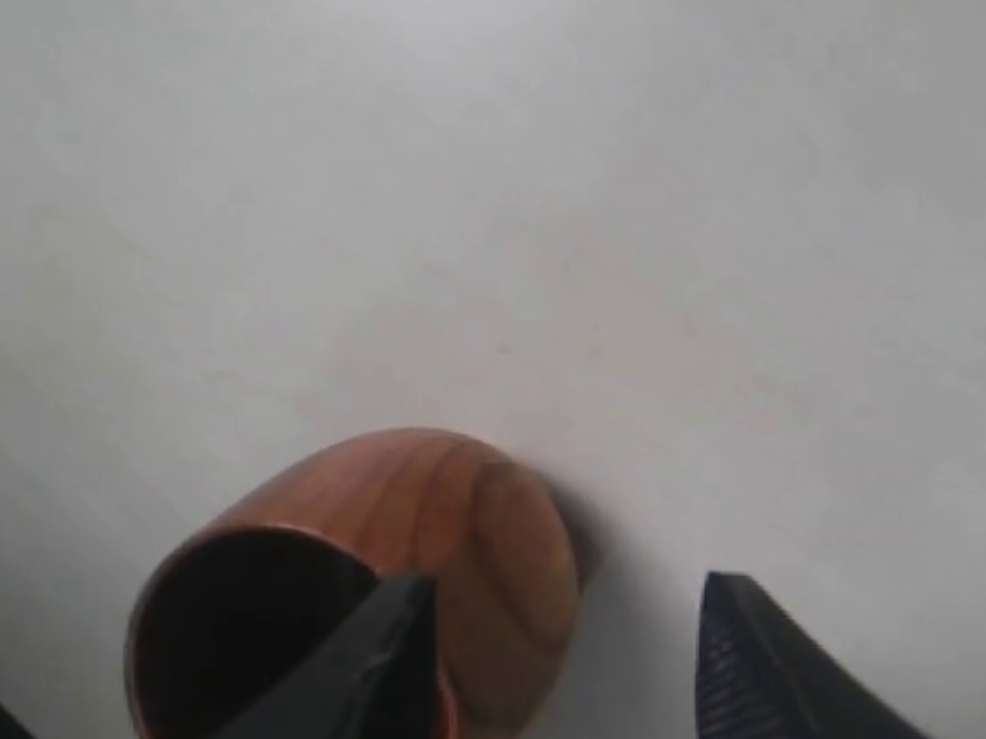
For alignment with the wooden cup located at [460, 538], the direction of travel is left.
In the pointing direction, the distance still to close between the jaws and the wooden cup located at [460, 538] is 4.1 cm.
